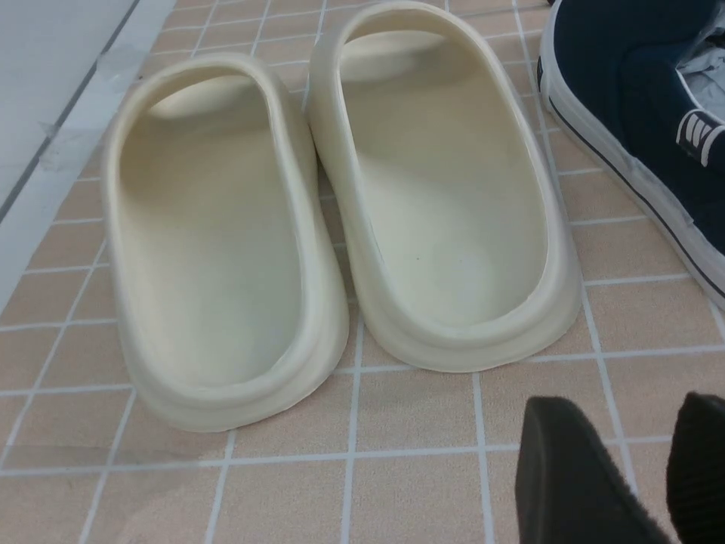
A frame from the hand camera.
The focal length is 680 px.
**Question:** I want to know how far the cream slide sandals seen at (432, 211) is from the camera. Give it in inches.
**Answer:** 13.9 inches.

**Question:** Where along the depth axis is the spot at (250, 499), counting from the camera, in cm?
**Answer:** 28.1 centimeters.

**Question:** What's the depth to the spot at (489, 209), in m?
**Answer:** 0.345 meters.

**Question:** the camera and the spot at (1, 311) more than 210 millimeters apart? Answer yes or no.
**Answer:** Yes.

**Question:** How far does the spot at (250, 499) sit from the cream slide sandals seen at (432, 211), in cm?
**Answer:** 16.7 centimeters.

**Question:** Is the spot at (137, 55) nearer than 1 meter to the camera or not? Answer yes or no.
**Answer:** Yes.

